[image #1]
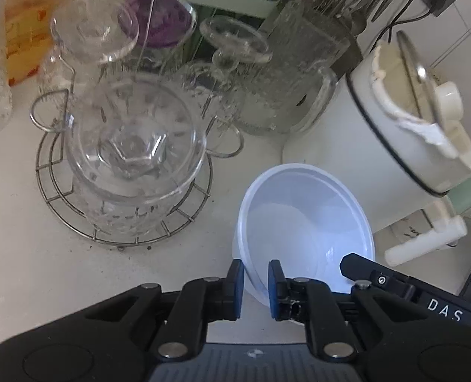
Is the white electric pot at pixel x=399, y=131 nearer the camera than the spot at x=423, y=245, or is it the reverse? the white electric pot at pixel x=399, y=131
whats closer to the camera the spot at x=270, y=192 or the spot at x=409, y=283 the spot at x=409, y=283
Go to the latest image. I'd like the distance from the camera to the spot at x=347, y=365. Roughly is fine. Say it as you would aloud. five centimetres
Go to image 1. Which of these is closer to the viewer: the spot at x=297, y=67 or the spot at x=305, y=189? the spot at x=305, y=189
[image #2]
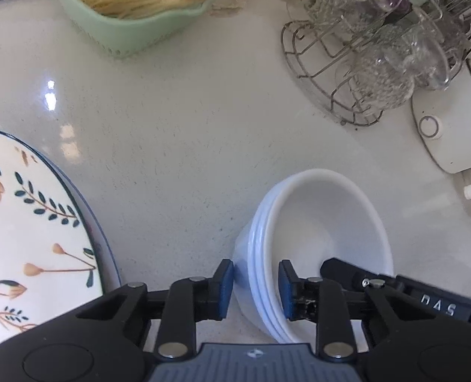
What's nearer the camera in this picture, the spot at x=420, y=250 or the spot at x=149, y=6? the spot at x=149, y=6
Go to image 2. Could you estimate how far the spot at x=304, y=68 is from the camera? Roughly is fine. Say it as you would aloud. twenty-nine centimetres
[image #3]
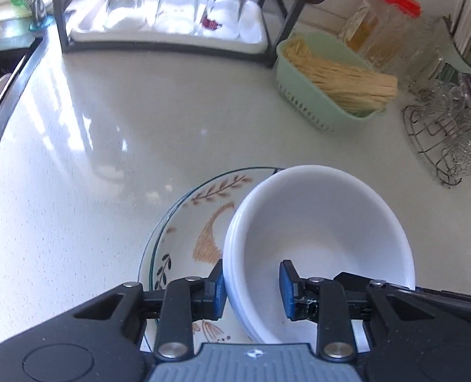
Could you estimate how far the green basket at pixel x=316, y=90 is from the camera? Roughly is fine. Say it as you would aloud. twenty-seven centimetres
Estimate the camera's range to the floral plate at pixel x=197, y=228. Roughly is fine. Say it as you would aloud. twenty-two centimetres
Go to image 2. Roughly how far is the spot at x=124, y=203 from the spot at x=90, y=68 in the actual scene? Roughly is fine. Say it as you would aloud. twelve centimetres
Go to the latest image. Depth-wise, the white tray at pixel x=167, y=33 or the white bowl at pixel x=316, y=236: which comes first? the white bowl
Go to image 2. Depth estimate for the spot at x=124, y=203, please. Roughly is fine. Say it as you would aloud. eighteen centimetres
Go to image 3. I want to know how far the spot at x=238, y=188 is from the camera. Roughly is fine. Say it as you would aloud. twenty-three centimetres
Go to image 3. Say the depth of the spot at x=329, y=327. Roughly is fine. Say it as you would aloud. seven centimetres
